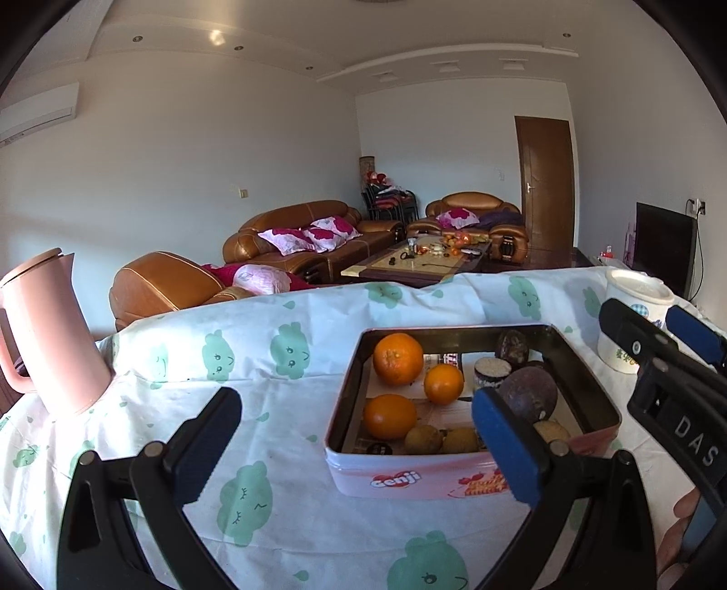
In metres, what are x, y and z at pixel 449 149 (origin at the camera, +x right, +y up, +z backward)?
(1.455, 2.491, -3.589)

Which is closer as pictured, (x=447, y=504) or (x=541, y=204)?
(x=447, y=504)

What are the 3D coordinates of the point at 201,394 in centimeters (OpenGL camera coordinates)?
(-17.0, -9.3, -26.5)

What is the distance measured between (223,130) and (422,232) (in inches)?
104.86

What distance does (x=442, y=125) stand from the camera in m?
3.470

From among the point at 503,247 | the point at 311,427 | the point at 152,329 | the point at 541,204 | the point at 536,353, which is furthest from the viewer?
the point at 541,204

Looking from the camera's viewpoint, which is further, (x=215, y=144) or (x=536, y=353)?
(x=215, y=144)

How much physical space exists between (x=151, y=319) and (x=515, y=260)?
3.418 m

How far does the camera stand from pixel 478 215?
3.310 meters

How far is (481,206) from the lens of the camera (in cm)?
338.4

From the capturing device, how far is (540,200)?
3.279m

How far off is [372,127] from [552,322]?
15.877ft

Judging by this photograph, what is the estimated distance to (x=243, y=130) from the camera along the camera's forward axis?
2.347 meters

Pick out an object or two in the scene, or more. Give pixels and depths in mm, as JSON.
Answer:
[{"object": "pink tin", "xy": [473, 477], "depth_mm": 129}]

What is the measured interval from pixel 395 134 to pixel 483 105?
1.548m

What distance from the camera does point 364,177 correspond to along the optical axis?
423.0cm

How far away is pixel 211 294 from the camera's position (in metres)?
1.077

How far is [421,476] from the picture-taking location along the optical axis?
134 mm
